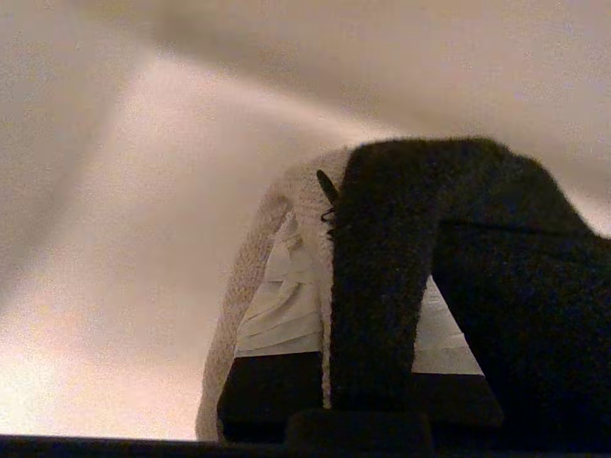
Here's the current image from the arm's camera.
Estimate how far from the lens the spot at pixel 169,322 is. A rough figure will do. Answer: Approximately 36 cm
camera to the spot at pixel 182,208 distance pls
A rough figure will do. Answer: Approximately 41 cm
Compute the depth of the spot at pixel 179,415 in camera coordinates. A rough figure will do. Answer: Approximately 32 cm
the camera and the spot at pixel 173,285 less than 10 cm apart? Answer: No
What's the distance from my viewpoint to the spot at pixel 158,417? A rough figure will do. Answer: Approximately 32 cm
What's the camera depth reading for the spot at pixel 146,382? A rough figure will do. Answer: Approximately 33 cm
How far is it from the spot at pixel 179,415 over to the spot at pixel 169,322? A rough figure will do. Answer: Approximately 8 cm
